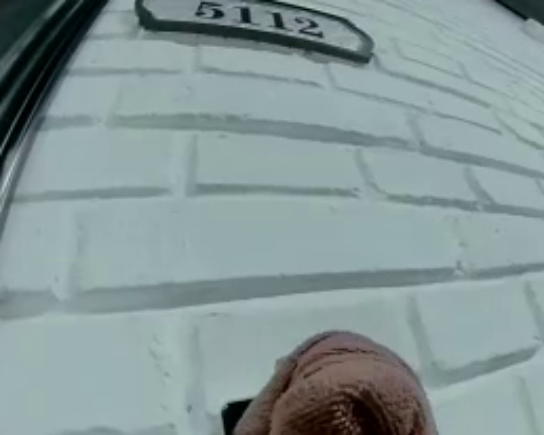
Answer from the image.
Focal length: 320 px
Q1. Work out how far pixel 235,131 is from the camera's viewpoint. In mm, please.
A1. 233 mm, roughly.

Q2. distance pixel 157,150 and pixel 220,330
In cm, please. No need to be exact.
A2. Straight line: 12 cm.

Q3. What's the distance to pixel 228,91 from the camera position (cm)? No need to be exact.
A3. 26 cm or so.

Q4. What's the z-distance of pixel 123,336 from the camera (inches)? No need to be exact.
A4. Pixel 123,336 sits about 5 in away.

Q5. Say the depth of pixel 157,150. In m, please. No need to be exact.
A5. Its depth is about 0.21 m.

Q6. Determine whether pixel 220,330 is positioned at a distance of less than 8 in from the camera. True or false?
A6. true

